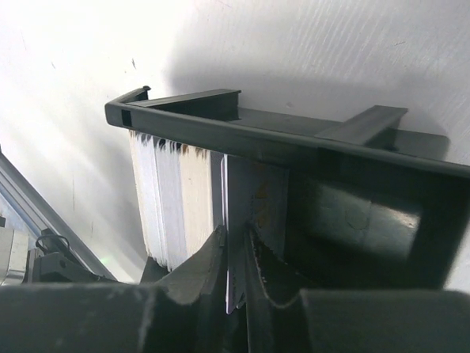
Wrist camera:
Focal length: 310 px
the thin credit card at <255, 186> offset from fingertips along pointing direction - 0.014 m
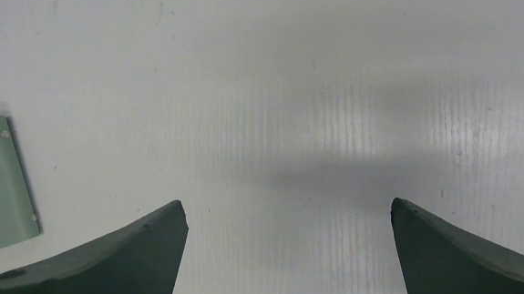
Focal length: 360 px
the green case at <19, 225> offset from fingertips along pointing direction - 0.062 m
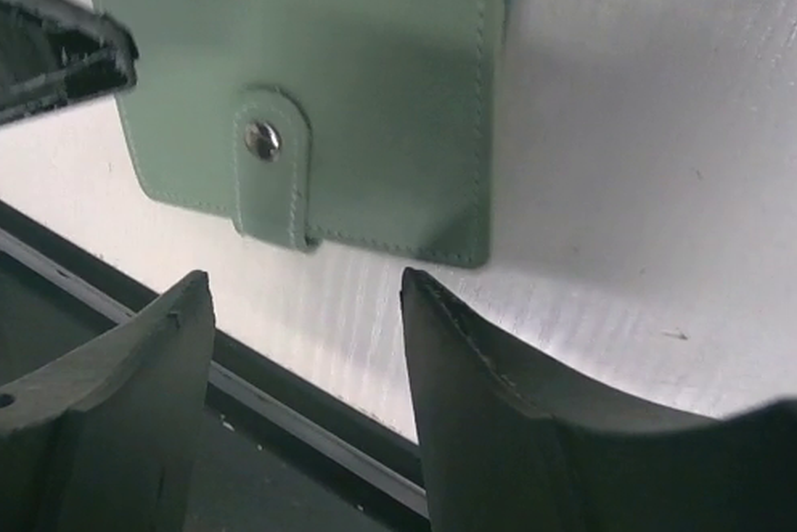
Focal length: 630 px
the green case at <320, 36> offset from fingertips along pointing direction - 0.033 m
